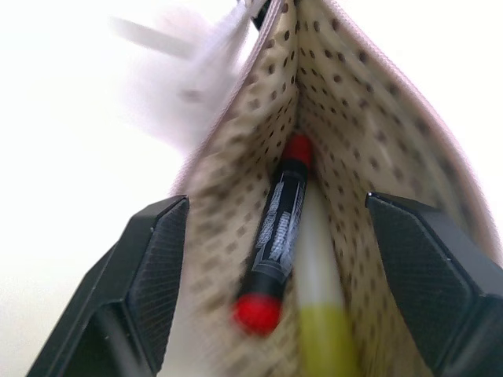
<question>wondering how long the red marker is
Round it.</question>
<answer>0.10 m</answer>
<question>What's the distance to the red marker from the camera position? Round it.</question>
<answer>0.15 m</answer>
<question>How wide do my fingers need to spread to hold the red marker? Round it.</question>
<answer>0.02 m</answer>
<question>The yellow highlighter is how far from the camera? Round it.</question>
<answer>0.14 m</answer>
